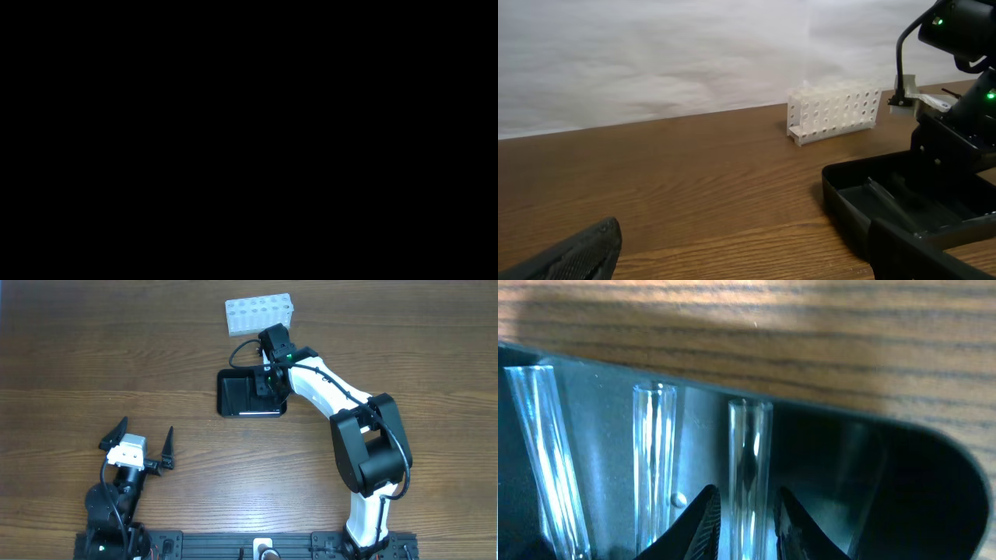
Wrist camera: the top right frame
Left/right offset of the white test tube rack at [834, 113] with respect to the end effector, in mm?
152 mm right, roughly.
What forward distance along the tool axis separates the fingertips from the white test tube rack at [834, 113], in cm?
Estimated 39.3 cm.
